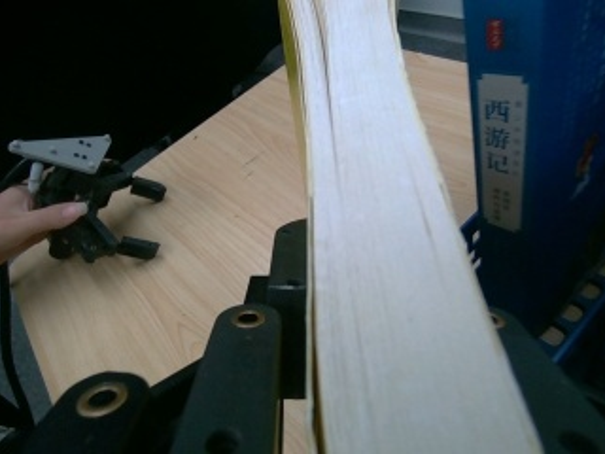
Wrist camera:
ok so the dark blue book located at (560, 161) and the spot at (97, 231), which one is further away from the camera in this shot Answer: The spot at (97, 231) is the farther one.
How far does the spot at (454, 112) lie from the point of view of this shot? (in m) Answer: About 0.466 m.
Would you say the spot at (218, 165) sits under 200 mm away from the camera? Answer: no
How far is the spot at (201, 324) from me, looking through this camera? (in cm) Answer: It's about 37.9 cm away.
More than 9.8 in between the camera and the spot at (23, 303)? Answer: yes
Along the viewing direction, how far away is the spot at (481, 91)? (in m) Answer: Roughly 0.162 m from the viewpoint.
